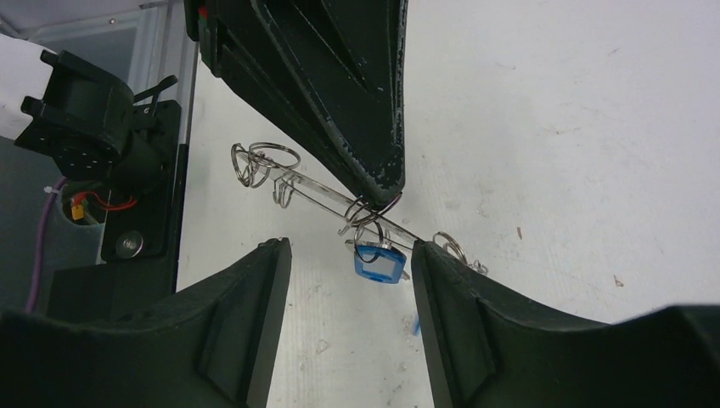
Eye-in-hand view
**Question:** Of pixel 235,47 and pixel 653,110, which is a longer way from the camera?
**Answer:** pixel 653,110

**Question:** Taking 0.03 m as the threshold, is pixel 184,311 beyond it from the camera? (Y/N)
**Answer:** Y.

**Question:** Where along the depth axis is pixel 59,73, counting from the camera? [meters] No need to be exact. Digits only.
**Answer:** 0.30

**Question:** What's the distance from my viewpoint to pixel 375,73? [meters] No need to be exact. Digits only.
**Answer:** 0.12

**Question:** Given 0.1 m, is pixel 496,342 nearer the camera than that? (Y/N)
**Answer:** Y.

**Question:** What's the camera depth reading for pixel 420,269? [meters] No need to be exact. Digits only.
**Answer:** 0.13

